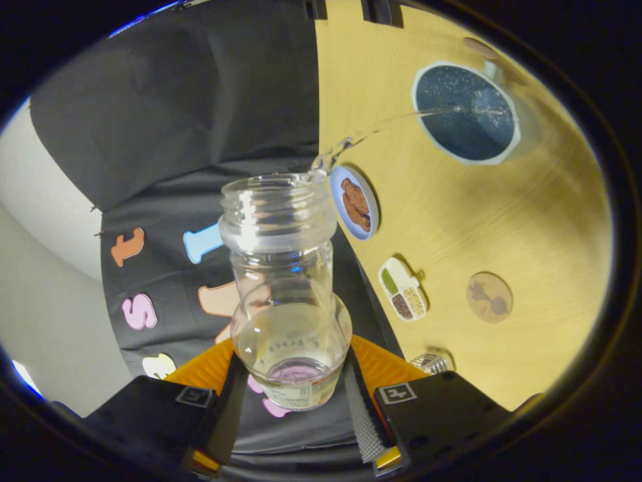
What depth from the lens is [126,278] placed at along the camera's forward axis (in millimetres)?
846

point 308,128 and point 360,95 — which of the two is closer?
point 360,95

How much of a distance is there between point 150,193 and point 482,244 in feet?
5.059

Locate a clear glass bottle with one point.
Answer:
(283, 268)

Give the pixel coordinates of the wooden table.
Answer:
(533,221)

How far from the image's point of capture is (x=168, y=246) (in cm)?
90.3

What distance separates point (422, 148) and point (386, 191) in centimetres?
14.9

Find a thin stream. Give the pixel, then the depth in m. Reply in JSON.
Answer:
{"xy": [386, 124], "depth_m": 0.331}

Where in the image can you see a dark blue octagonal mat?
(453, 134)

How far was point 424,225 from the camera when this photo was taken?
350 mm

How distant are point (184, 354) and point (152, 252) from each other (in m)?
0.622

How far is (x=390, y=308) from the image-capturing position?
54.7 centimetres

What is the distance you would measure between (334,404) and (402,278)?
2.141 feet

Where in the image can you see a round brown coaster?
[489,296]

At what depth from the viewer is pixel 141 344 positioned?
0.696 m

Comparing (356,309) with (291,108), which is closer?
(356,309)

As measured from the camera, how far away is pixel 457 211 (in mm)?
268

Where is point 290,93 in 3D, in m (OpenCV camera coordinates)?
(-0.117, -0.788, 0.789)

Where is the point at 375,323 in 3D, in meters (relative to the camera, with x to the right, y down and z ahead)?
(0.205, 0.338, 0.733)

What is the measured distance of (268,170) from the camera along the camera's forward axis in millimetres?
1061

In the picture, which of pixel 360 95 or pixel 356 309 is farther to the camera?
pixel 356 309

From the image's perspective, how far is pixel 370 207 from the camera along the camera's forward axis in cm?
46.4
